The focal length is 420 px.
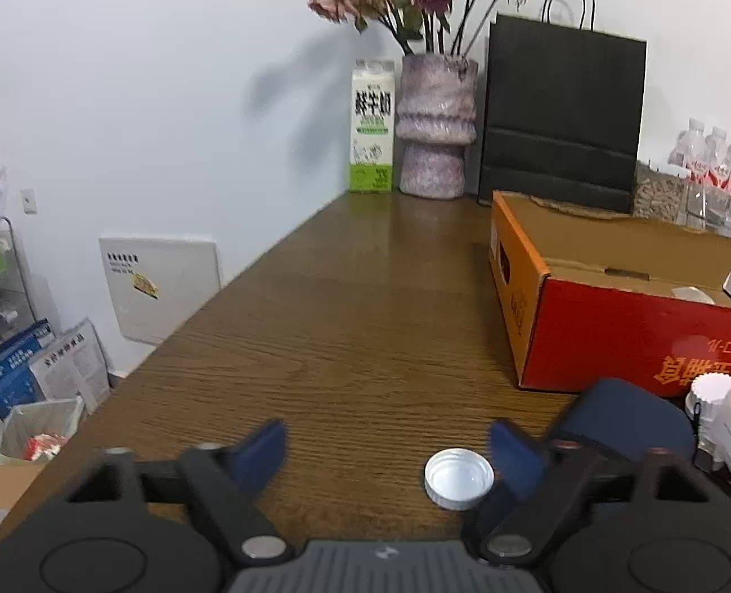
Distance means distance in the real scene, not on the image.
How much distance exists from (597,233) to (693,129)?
1.559 feet

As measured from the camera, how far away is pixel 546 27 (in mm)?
529

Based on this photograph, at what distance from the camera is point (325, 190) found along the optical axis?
850 mm

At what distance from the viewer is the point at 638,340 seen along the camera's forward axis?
7.96 inches

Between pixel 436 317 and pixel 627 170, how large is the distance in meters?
0.51

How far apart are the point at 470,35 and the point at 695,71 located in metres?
0.46

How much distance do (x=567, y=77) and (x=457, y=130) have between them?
0.679 feet

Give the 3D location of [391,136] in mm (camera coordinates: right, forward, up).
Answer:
(42, 682, 275)

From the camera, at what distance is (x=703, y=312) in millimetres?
185

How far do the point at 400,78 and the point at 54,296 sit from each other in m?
1.38

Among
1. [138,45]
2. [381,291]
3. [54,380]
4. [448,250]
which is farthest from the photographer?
[54,380]

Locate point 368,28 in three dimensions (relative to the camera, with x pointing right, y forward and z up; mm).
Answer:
(0, 689, 515)

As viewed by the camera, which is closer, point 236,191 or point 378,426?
point 378,426

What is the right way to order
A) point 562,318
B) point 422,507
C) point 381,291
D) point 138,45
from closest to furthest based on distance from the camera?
point 422,507, point 562,318, point 381,291, point 138,45

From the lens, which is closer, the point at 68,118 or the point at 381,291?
the point at 381,291

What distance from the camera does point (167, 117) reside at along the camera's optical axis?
0.86 metres

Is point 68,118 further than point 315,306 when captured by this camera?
Yes

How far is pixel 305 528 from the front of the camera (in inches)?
6.12

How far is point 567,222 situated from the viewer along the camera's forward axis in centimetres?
40.3

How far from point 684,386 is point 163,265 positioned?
111.4cm

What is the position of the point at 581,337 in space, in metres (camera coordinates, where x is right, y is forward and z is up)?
(0.119, 0.209, -0.022)

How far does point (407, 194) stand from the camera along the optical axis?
2.331 feet

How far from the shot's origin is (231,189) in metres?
0.90
